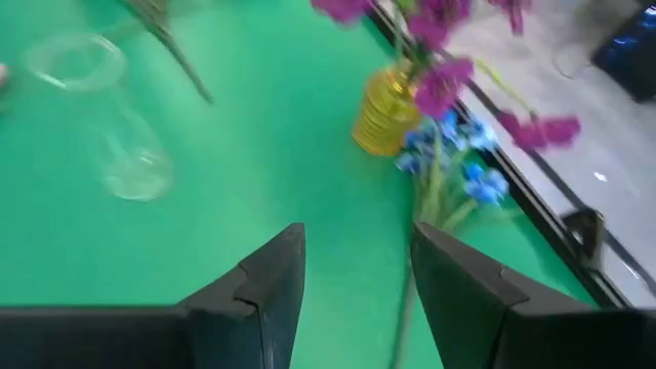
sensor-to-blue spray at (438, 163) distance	0.37 meters
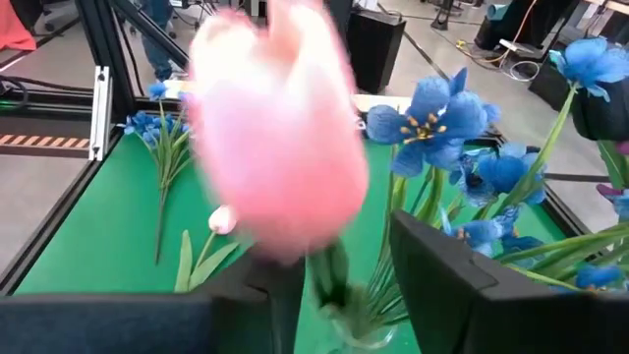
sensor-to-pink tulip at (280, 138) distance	0.07 meters
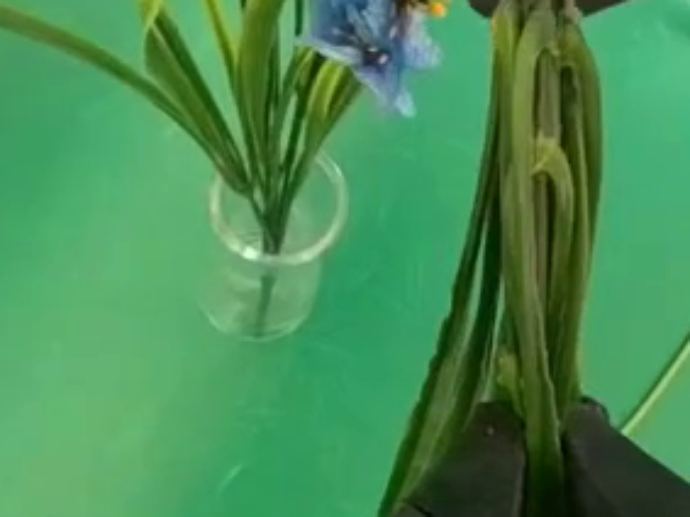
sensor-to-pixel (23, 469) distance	0.37 meters
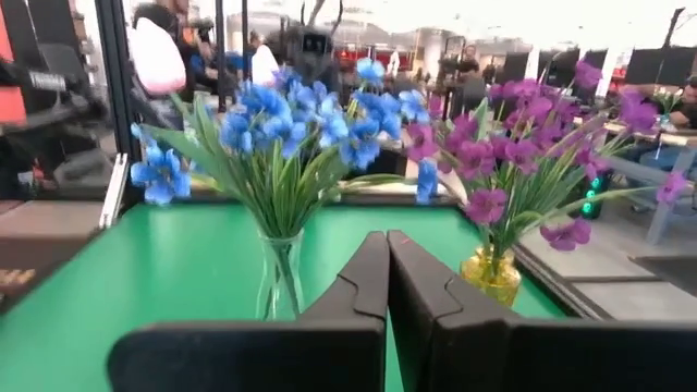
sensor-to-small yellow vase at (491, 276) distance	0.42 meters
